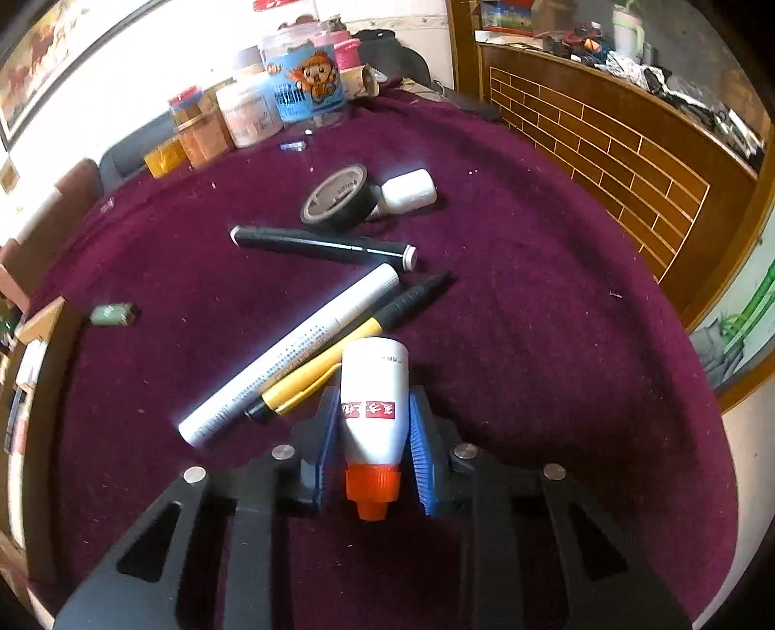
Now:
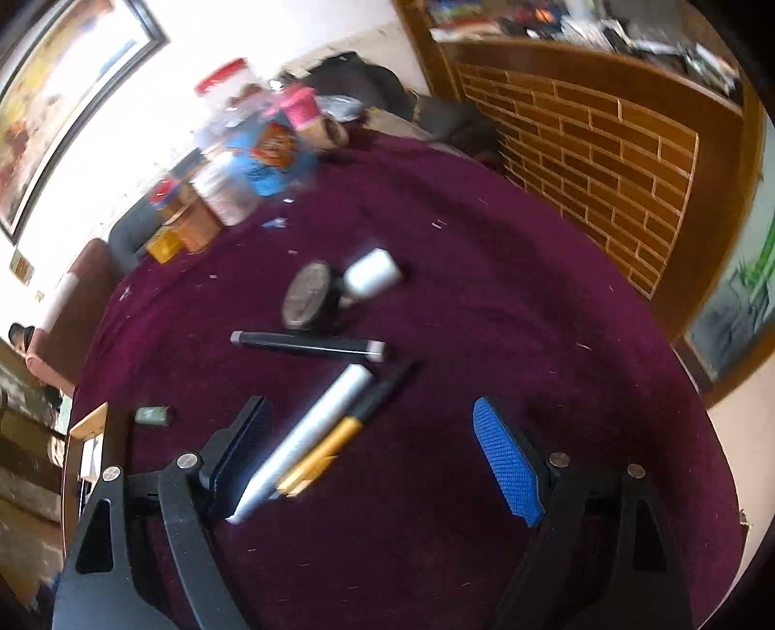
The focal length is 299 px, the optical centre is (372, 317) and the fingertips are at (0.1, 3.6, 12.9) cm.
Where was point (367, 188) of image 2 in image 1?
[400, 130]
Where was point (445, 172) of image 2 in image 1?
[483, 131]
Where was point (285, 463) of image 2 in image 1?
[278, 368]
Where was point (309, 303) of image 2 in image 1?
[341, 200]
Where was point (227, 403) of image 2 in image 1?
[206, 303]
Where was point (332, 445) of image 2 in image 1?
[343, 350]
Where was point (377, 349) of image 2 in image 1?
[410, 255]
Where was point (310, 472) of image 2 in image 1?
[311, 381]
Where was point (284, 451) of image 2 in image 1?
[280, 352]
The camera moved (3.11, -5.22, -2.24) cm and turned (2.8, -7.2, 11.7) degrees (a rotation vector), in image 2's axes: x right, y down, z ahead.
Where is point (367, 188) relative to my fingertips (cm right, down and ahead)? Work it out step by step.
In image 1: (400, 130)
Lens distortion: too large to triangulate
Estimated depth ≈ 30.9 cm
Right of the camera ≈ -0.5 cm
Down from the camera ≈ -14.3 cm
From the fingertips = (right, down, depth) - fingertips = (-0.5, -14.3, 30.9) - (0.1, 3.6, 12.9) = (-0.6, -17.9, 18.0) cm
Is that point where the fingertips would close? no
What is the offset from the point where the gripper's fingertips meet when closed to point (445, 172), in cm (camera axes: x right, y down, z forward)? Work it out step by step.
In image 1: (483, 131)
Lens distortion: too large to triangulate
Estimated depth ≈ 24.8 cm
Right of the camera ≈ 6.8 cm
Down from the camera ≈ -13.4 cm
From the fingertips = (right, down, depth) - fingertips = (6.8, -13.4, 24.8) - (0.1, 3.6, 12.9) = (6.7, -17.0, 11.9) cm
Is that point where the fingertips would close? no
